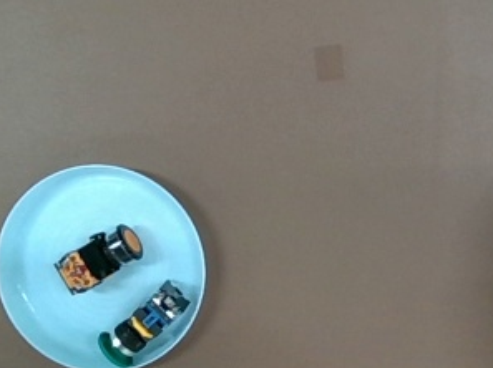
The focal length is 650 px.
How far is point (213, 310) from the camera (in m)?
0.57
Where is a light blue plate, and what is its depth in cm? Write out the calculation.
Pixel: (82, 201)
Edge pixels: (25, 194), (174, 343)
Size in pixels = √((174 − 25)² + (343 − 194)²) = 211 px
True size ≈ 18.3 cm
Distance from the camera = focal length × true size / size in pixels = 650 × 18.3 / 211 = 56.4 cm
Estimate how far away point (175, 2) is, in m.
0.55
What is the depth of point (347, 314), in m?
0.57
